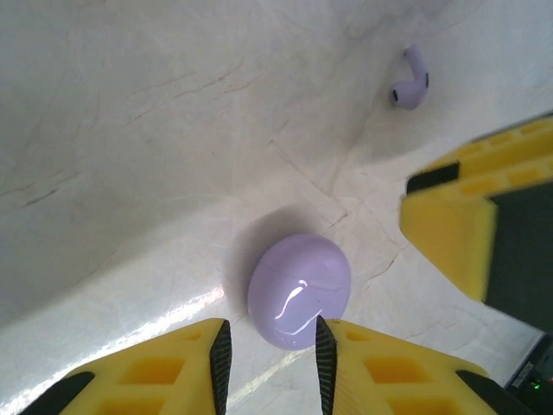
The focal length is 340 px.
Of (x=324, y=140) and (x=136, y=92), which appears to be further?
(x=324, y=140)

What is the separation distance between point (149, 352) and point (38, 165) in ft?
0.203

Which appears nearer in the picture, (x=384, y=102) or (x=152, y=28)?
(x=152, y=28)

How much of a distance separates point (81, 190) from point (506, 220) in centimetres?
12.2

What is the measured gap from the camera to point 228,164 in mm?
127

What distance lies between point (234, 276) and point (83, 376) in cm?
7.9

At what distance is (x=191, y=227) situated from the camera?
12.3cm

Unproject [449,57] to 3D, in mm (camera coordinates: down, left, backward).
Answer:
(-90, -106, -200)

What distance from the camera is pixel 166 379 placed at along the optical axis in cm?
6.8

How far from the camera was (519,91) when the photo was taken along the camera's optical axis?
0.866 feet

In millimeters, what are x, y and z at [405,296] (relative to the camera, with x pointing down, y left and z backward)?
(56, -85, -215)

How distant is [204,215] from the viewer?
12.5 centimetres

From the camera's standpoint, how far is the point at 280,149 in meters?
0.140

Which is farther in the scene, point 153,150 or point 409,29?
point 409,29

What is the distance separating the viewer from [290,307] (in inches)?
5.13

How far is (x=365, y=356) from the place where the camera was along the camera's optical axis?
2.73 inches

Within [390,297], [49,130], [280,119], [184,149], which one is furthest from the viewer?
[390,297]

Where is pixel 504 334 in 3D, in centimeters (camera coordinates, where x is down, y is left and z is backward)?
(12.5, -23.2, -33.5)

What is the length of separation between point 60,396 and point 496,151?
0.497ft

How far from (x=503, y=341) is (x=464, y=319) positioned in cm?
10.7

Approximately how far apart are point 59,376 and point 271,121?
114 millimetres

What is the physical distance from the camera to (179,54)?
0.110 meters

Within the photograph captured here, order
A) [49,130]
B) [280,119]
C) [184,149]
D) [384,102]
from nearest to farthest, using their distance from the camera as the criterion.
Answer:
[49,130]
[184,149]
[280,119]
[384,102]
